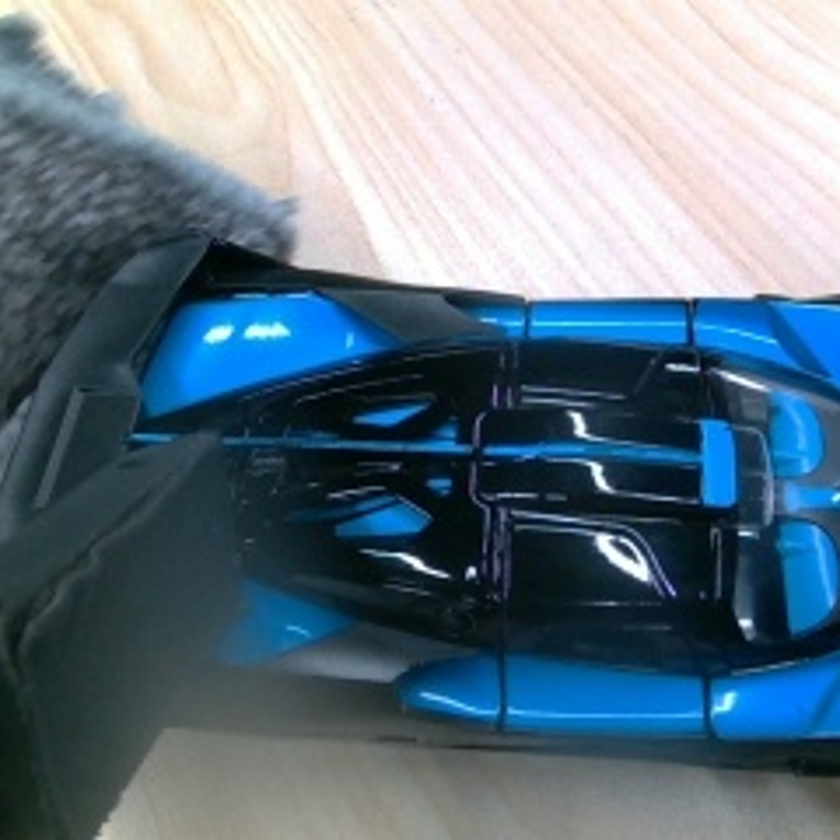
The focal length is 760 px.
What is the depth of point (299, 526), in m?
0.097
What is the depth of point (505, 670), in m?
0.092
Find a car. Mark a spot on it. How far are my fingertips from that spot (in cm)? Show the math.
Where the fingertips would meet: pixel (580, 463), depth: about 11.2 cm
Car: pixel (589, 502), depth: about 9.1 cm
Ahead = object depth - fingertip depth = 9.1 - 11.2 = -2.1 cm
Right of the fingertips: about -0.1 cm
Down from the fingertips: about 0.3 cm
Distance = sqrt(ahead^2 + right^2 + down^2) = sqrt((-2.1)^2 + (-0.1)^2 + 0.3^2) = 2.1 cm
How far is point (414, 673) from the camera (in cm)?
9.2
